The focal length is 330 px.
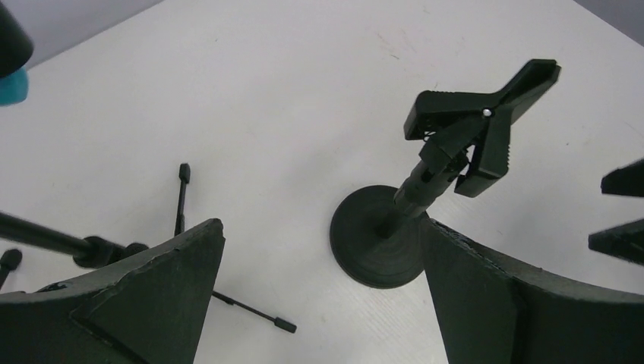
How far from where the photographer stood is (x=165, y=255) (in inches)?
3.74

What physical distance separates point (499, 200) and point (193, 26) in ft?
1.537

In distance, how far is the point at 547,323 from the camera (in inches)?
2.48

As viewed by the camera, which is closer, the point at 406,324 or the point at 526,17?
the point at 406,324

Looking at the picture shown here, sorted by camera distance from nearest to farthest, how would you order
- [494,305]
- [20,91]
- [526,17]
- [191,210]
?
1. [494,305]
2. [20,91]
3. [191,210]
4. [526,17]

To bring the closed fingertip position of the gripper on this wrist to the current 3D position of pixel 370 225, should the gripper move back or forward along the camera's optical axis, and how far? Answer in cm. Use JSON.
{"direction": "forward", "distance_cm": 19.6}

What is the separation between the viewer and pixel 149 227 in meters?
0.356

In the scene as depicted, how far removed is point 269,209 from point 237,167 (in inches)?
2.61

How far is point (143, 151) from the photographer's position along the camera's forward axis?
0.389 meters

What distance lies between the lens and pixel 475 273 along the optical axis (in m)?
0.093

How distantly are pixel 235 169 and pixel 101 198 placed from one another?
0.154 m

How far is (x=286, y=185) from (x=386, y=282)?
0.152 metres

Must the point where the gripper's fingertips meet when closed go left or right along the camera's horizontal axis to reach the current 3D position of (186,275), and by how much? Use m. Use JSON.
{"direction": "left", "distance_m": 0.043}

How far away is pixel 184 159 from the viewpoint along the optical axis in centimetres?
38.6

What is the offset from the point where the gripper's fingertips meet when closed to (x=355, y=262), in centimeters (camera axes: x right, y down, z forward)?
(3.3, 6.2, 18.2)

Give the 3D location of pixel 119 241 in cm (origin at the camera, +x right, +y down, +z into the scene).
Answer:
(-22.3, 6.2, 35.0)

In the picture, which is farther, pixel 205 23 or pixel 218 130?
pixel 205 23

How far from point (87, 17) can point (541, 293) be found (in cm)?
59.1

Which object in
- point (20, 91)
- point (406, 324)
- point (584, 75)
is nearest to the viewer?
point (20, 91)

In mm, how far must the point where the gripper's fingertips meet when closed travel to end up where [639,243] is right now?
195

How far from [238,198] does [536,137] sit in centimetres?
36.9

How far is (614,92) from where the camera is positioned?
0.420m

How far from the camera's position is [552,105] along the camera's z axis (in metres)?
0.413

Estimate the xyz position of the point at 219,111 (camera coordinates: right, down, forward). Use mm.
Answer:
(-133, -91, 409)

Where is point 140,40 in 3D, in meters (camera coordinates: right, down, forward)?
(-0.258, -0.202, 0.451)

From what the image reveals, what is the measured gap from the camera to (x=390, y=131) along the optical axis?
40.1 cm
